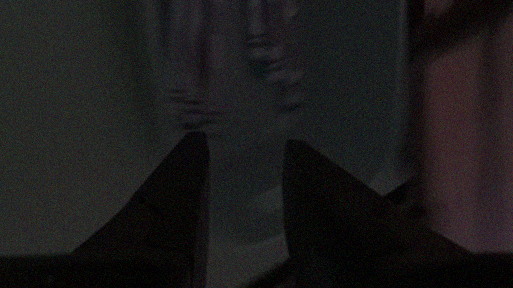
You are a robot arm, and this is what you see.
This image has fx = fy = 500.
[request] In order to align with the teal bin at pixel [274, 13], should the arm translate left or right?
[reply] right
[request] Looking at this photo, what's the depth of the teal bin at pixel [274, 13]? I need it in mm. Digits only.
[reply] 247
